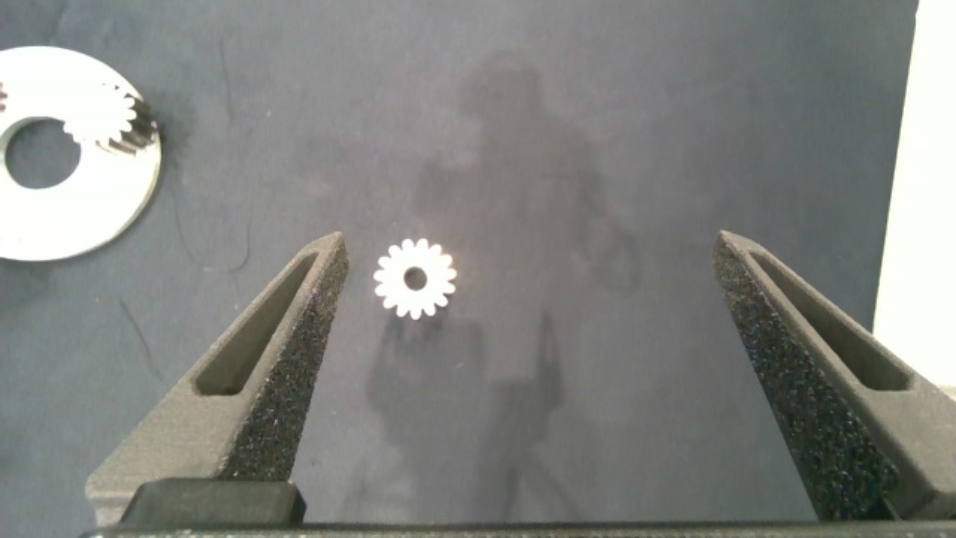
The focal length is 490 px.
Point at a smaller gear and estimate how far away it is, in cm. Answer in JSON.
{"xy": [416, 274], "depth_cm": 31.3}
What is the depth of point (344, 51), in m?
0.34
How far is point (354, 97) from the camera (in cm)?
34.2
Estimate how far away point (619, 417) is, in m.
0.34
